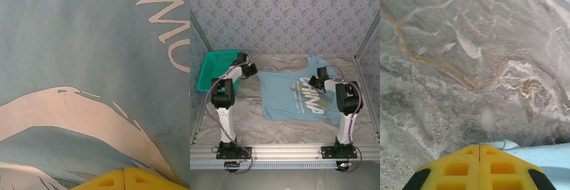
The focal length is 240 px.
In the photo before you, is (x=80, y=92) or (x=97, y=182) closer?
(x=97, y=182)

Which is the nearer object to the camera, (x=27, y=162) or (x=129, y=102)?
(x=129, y=102)

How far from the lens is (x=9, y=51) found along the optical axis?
135 millimetres

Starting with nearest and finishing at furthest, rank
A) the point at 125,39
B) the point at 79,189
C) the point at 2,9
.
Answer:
the point at 79,189 < the point at 125,39 < the point at 2,9

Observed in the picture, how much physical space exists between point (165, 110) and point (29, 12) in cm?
8.9

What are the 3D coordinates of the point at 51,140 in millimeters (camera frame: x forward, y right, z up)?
(112, -19, -20)

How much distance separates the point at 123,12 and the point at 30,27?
54mm

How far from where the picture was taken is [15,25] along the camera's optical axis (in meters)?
0.136

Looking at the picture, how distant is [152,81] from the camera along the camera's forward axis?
0.091 metres

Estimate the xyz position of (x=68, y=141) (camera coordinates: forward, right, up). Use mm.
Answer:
(107, -11, -20)

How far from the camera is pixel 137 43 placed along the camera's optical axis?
0.316 feet

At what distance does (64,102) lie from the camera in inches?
4.39

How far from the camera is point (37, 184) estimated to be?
0.373ft

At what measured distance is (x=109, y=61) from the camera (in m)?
0.103

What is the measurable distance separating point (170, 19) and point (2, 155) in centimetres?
9.9

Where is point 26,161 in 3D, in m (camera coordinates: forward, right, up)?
(0.116, -0.031, -0.030)

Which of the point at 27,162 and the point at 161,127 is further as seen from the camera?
the point at 27,162

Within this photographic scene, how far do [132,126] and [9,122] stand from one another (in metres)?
0.066

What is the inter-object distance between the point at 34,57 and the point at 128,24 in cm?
5.2

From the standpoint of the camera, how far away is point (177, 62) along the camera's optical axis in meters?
0.086

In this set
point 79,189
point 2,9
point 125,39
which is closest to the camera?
point 79,189

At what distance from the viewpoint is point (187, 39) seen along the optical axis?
0.279ft
